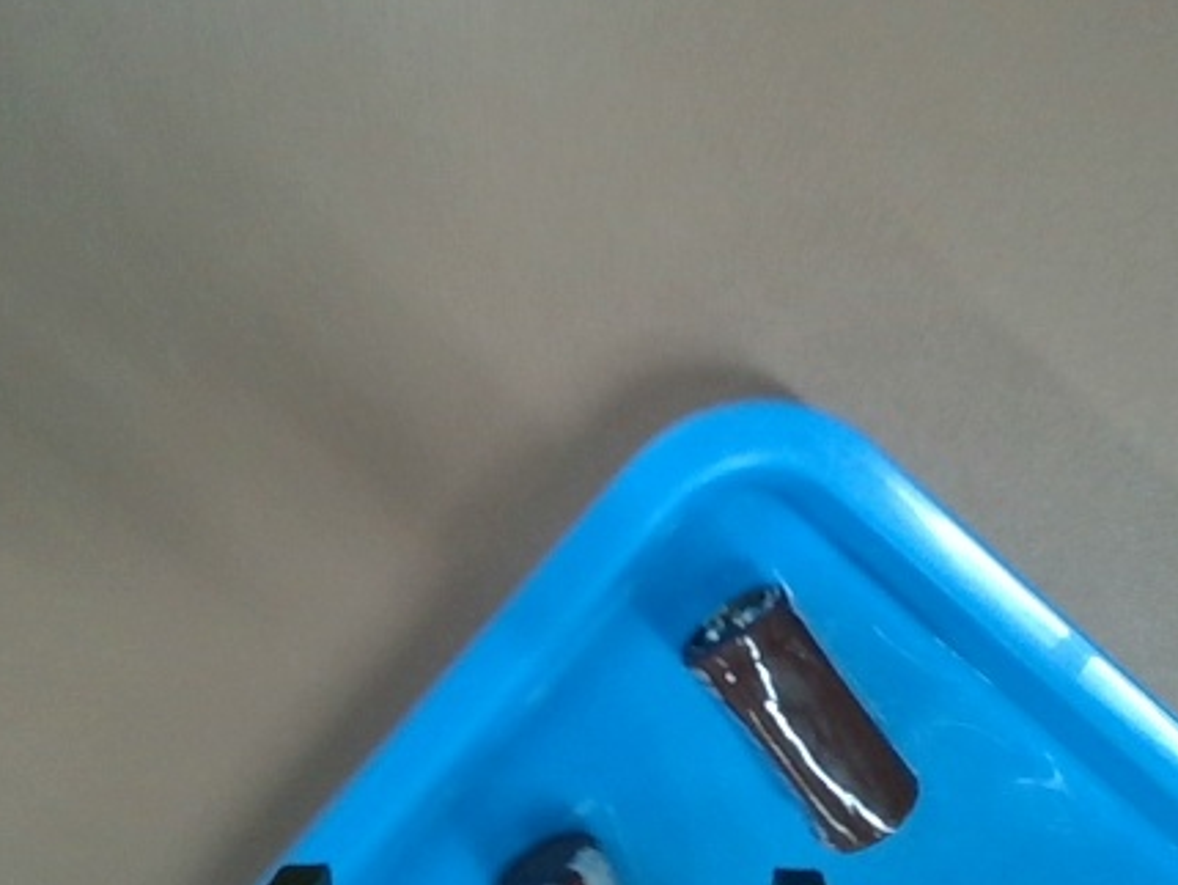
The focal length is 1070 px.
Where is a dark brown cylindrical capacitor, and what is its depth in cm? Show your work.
Position in the image: (756, 652)
Opposite edges: (722, 611), (892, 827)
Apparent size = sqrt((892 - 722)**2 + (827 - 611)**2) = 275 px
True size ~ 6.5 cm
Distance = focal length * true size / apparent size = 1070 * 6.5 / 275 = 25.3 cm
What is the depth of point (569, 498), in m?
0.263
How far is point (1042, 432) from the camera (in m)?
0.257
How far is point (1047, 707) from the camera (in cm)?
26.4
